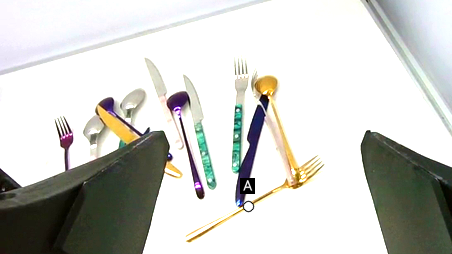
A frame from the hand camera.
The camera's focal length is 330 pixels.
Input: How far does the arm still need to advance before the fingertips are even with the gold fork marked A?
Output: 9.1 cm
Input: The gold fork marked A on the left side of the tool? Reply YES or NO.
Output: YES
